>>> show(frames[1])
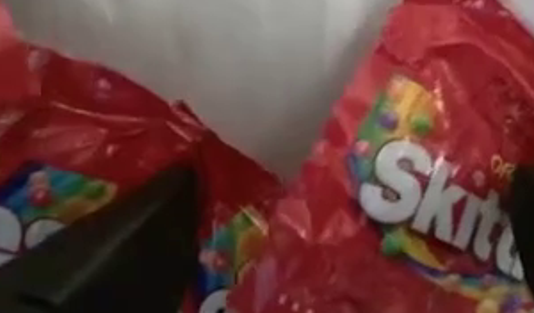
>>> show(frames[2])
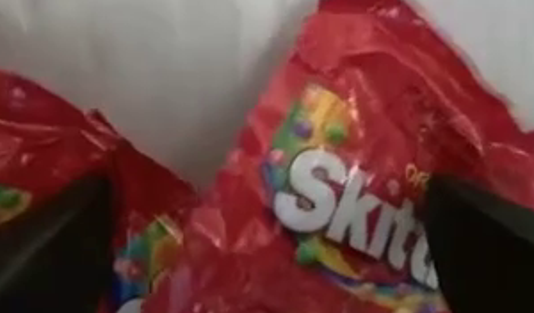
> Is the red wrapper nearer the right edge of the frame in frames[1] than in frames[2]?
yes
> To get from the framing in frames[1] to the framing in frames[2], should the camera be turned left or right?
right
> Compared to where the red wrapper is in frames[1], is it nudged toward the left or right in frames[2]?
left
